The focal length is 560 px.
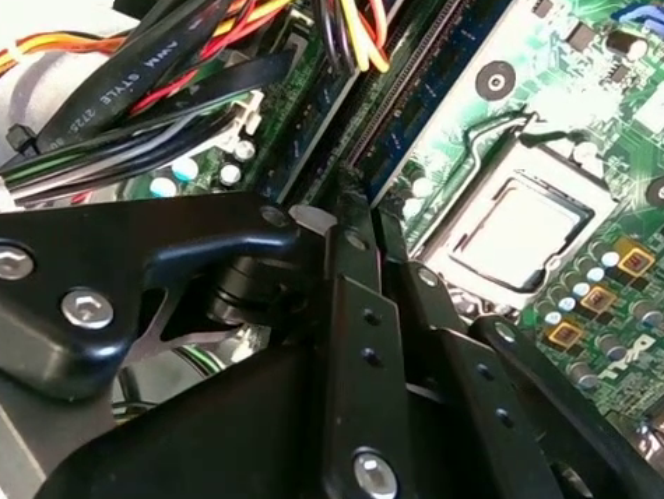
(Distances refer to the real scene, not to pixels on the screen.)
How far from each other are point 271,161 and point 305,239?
0.05 metres

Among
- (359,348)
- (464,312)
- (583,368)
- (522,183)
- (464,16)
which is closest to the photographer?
(359,348)

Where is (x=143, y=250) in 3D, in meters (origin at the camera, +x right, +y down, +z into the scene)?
(-0.030, 0.000, 0.086)

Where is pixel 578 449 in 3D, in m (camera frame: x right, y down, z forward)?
(0.043, 0.035, 0.099)

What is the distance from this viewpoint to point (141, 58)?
0.10m

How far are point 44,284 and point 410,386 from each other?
0.190 feet

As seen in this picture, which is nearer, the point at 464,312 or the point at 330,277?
the point at 330,277

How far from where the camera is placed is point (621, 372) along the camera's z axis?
234 mm

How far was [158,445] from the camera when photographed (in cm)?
6.3

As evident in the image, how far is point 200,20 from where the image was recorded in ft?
0.30

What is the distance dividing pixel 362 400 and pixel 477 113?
4.69 inches

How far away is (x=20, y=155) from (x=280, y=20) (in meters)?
0.07

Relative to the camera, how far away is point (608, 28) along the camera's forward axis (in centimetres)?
15.9

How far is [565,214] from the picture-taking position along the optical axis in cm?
18.5

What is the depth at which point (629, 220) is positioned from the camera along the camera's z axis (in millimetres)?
194

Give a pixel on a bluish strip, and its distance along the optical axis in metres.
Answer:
[406, 122], 0.163 metres

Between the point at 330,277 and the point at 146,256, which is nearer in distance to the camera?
the point at 146,256

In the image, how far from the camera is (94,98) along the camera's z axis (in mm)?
103
